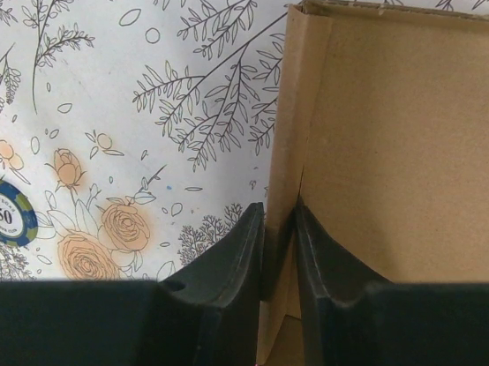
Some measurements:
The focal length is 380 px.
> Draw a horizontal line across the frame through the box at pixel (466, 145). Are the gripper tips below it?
Yes.
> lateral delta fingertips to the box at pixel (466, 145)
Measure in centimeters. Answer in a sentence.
Lining my fingers up with the box takes a sideways move of 6.1 centimeters to the right.
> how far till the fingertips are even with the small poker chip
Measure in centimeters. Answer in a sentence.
Along where the gripper points, the separation between its tips and the small poker chip is 2.8 centimeters.
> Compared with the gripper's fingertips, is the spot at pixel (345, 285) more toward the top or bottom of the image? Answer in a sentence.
The spot at pixel (345, 285) is nearer the bottom of the image than the gripper's fingertips.
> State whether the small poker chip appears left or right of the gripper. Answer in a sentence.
In this image, the small poker chip sits on the gripper's left.
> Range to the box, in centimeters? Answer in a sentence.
In this image, the depth of the box is roughly 12.4 centimeters.
